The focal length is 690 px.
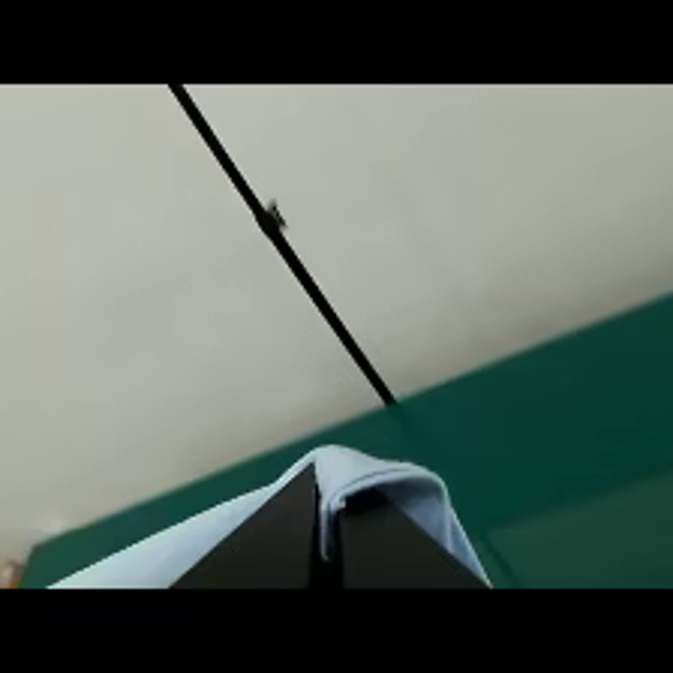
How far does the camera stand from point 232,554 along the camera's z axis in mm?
116

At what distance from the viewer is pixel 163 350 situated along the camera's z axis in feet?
2.860

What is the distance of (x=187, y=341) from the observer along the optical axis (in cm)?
86.5

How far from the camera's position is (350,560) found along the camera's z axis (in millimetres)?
114

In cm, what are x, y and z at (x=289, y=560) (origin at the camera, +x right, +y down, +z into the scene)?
(0.0, 3.1, 11.4)

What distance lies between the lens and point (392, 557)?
0.114 metres

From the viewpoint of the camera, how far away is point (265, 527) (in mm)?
127

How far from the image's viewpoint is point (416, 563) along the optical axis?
4.39 inches

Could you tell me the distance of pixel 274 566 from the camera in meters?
0.112

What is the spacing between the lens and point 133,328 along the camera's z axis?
856 mm
